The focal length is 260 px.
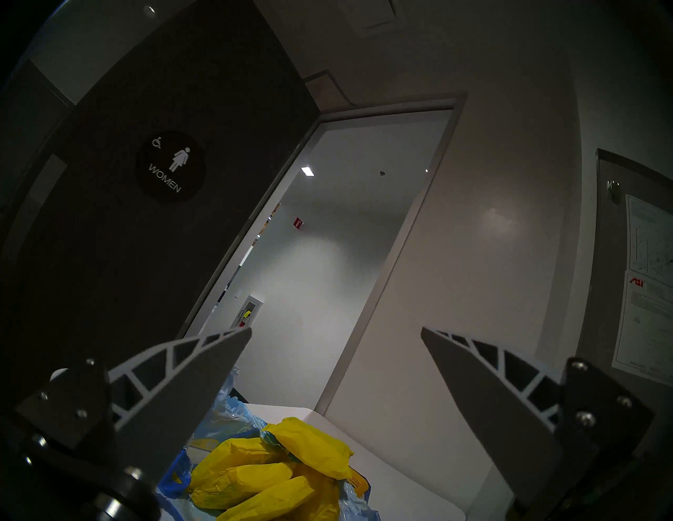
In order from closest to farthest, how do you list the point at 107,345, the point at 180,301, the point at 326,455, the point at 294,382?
1. the point at 326,455
2. the point at 107,345
3. the point at 180,301
4. the point at 294,382

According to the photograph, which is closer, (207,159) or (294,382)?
(207,159)

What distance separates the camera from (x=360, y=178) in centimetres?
262.1

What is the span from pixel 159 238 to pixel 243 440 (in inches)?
42.16

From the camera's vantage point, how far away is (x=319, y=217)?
11.617 ft

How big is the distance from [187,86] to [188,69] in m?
0.077

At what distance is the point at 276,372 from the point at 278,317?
63.2cm

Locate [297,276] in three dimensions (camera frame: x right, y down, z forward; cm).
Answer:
(-47.7, 19.1, 322.9)

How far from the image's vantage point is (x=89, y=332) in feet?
2.776

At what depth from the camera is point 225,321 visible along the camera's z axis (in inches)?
137.21

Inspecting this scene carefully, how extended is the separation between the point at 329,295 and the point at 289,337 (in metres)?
0.662

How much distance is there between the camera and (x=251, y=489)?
0.199 meters

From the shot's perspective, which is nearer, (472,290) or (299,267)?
(472,290)

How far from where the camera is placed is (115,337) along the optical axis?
3.102 feet

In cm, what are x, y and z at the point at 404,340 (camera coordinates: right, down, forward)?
(19.5, 22.1, 70.5)

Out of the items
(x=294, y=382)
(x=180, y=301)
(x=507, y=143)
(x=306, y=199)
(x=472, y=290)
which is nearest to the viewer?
(x=472, y=290)

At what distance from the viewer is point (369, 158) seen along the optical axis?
2327 mm

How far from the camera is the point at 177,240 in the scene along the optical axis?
1.094 m

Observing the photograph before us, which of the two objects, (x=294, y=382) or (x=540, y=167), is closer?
(x=540, y=167)

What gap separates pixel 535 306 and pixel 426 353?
302 mm

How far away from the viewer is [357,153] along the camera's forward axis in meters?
2.340

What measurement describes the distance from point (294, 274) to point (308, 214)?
3.107 ft

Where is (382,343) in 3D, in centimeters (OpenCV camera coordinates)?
(13.7, 23.7, 73.0)
